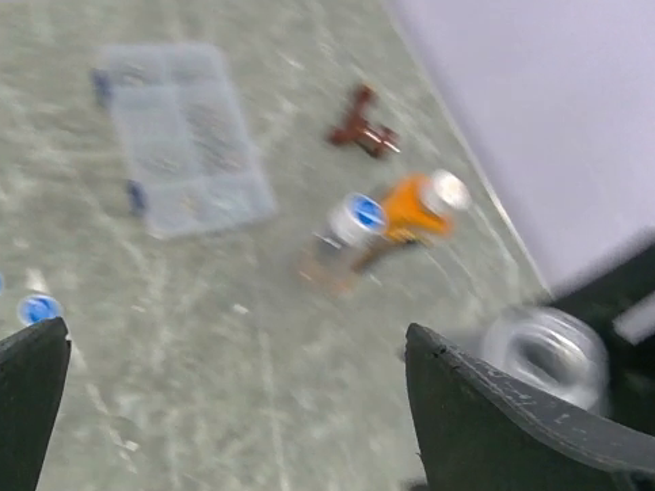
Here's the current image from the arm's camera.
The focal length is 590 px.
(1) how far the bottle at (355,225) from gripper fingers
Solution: 283 mm
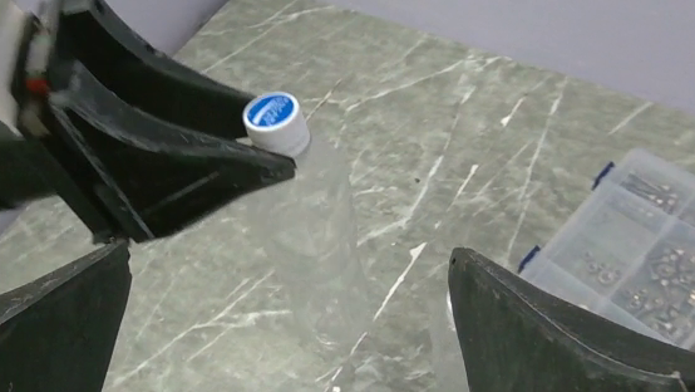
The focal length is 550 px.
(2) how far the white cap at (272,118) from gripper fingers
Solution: 136 mm
